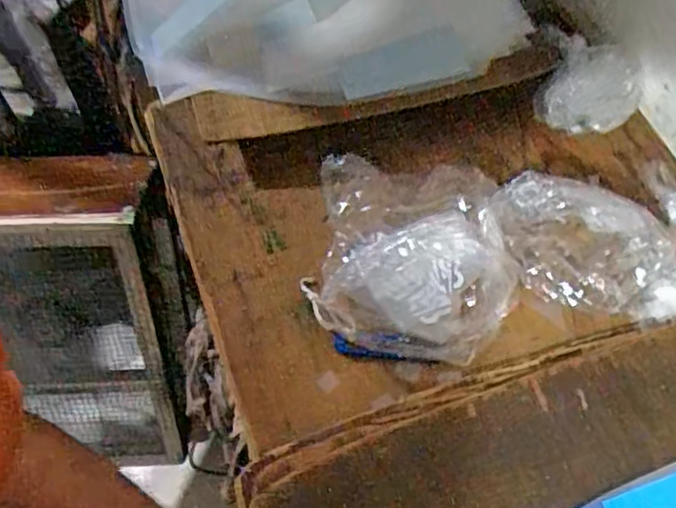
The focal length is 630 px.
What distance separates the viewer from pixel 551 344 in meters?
0.672

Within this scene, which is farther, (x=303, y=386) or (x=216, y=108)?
(x=216, y=108)

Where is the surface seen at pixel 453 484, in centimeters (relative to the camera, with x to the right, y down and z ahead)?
(10.2, 20.4, 55.8)

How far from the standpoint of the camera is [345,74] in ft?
2.465

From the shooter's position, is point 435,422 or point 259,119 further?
point 259,119

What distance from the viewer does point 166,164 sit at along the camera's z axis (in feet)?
2.416

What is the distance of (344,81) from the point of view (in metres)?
0.748

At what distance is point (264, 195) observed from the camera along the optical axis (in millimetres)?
720

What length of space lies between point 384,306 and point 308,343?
0.298ft

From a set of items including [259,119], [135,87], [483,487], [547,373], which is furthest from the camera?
[135,87]

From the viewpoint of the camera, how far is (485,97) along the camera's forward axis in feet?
2.492

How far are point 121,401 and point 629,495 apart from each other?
1.123 m

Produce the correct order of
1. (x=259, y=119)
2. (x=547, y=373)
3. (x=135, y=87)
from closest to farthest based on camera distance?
(x=547, y=373) → (x=259, y=119) → (x=135, y=87)

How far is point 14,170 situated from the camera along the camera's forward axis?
3.494 ft

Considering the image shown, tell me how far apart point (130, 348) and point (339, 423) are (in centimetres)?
87.5

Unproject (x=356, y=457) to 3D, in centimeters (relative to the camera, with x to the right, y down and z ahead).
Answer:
(1.7, 18.6, 57.3)

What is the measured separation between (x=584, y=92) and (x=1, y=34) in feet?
4.576

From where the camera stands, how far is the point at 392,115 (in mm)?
741

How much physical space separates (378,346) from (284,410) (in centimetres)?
11.6

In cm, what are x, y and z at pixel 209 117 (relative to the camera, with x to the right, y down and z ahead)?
(-15.2, -16.1, 73.9)

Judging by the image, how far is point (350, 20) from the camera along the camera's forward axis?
0.802 metres

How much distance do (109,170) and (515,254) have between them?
66.9 centimetres
